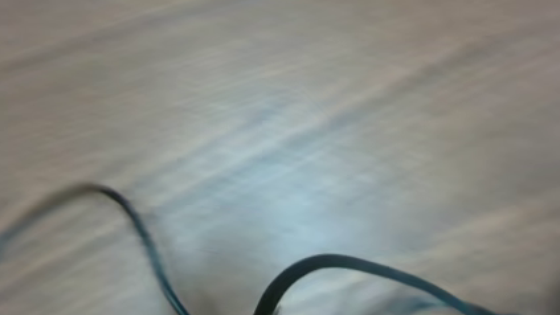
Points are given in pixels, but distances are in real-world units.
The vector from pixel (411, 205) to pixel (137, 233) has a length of 0.182 m.
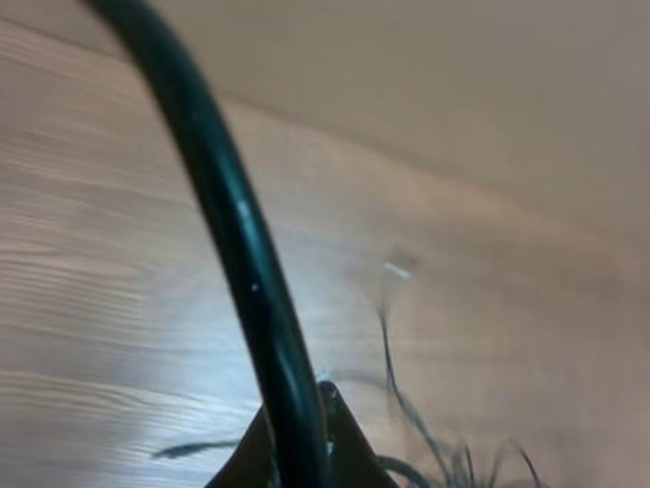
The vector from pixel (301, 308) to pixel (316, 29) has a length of 0.316 m.
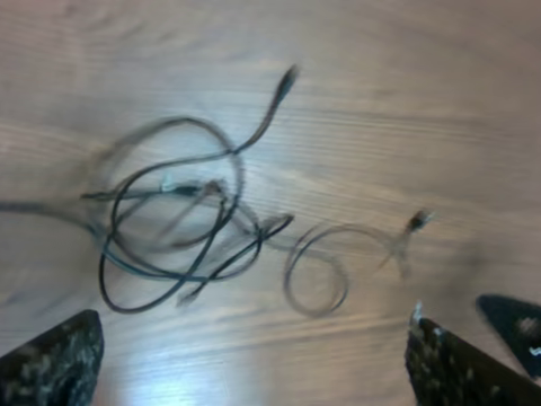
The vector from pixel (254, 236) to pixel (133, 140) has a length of 0.166 m.
